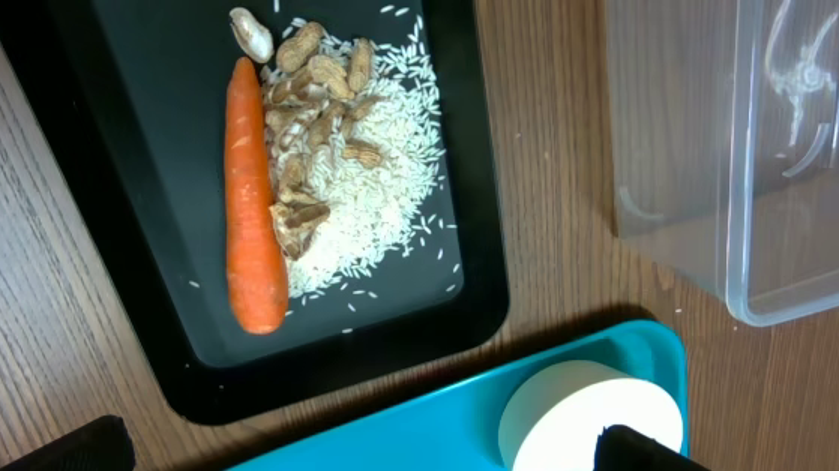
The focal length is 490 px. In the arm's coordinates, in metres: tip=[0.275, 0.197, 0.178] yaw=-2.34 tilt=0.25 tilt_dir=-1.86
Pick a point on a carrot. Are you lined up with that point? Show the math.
Carrot: at (254, 257)
Going straight down, the gripper lands at: (293, 233)
Error right in the image ≈ -0.020 m
Error up in the image ≈ -0.011 m
Image right, in the arm's axes = (cos(yaw), sin(yaw)) = (cos(-2.34), sin(-2.34)) = (-0.696, -0.718)
Image up, in the arm's axes = (-sin(yaw), cos(yaw)) = (0.718, -0.696)
Move = error right · image right + error up · image up = -0.020 · (-0.696, -0.718) + (-0.011) · (0.718, -0.696) = (0.006, 0.022) m
Goal = tip + move = (0.275, 0.197) + (0.006, 0.022) = (0.281, 0.219) m
Length of the move = √(0.006² + 0.022²) = 0.023 m
Lined up (within 0.02 m)? 0.023 ≥ 0.02, so no
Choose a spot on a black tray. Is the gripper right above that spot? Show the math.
Black tray: at (120, 60)
Going straight down, the gripper lands at: (293, 233)
Error right in the image ≈ -0.075 m
Error up in the image ≈ 0.079 m
Image right, in the arm's axes = (cos(yaw), sin(yaw)) = (cos(-2.34), sin(-2.34)) = (-0.696, -0.718)
Image up, in the arm's axes = (-sin(yaw), cos(yaw)) = (0.718, -0.696)
Move = error right · image right + error up · image up = -0.075 · (-0.696, -0.718) + 0.079 · (0.718, -0.696) = (0.109, -0.001) m
Goal = tip + move = (0.275, 0.197) + (0.109, -0.001) = (0.384, 0.196) m
Length of the move = √(0.109² + (-0.001)²) = 0.109 m
Lined up (within 0.02 m)? 0.109 ≥ 0.02, so no
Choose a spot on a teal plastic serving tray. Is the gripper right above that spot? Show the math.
Teal plastic serving tray: at (408, 462)
Going straight down, the gripper lands at: (293, 233)
Error right in the image ≈ 0.075 m
Error up in the image ≈ -0.178 m
Image right, in the arm's axes = (cos(yaw), sin(yaw)) = (cos(-2.34), sin(-2.34)) = (-0.696, -0.718)
Image up, in the arm's axes = (-sin(yaw), cos(yaw)) = (0.718, -0.696)
Move = error right · image right + error up · image up = 0.075 · (-0.696, -0.718) + (-0.178) · (0.718, -0.696) = (-0.180, 0.070) m
Goal = tip + move = (0.275, 0.197) + (-0.180, 0.070) = (0.095, 0.267) m
Length of the move = √((-0.180)² + 0.070²) = 0.193 m
Lined up (within 0.02 m)? 0.193 ≥ 0.02, so no
